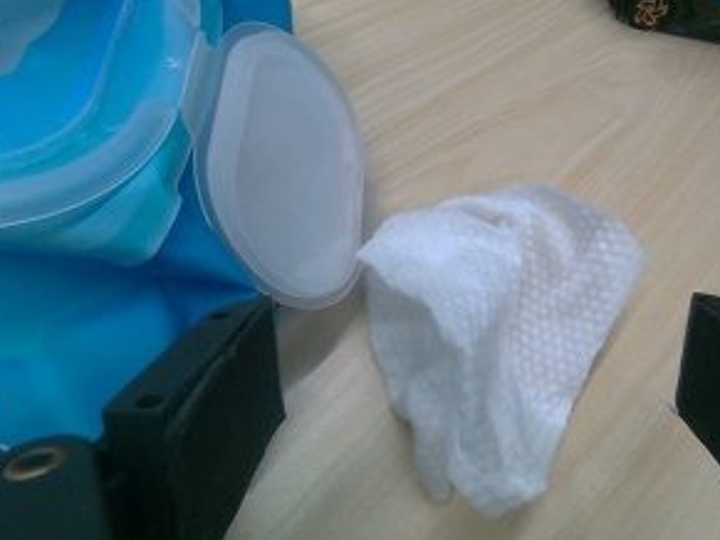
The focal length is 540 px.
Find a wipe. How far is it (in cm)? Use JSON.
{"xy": [503, 271], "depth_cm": 15.3}
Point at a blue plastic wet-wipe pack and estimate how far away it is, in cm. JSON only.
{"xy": [134, 144], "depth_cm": 11.2}
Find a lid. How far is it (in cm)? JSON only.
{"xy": [280, 159], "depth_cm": 15.3}
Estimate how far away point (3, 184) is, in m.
0.100
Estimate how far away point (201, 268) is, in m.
0.120
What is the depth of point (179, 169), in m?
0.120
